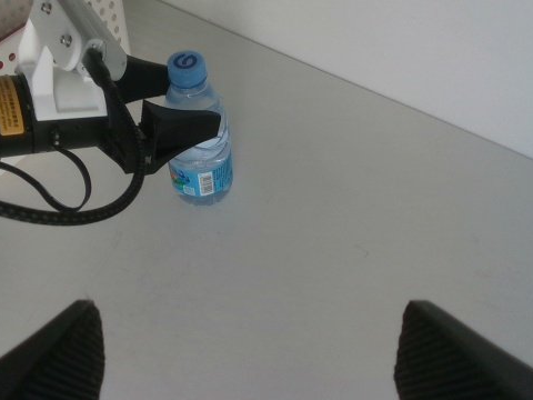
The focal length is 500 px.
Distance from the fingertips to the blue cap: 32.9 centimeters.
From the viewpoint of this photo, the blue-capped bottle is 47.4 centimeters away.
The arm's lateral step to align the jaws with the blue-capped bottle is 3.0 centimeters to the left.
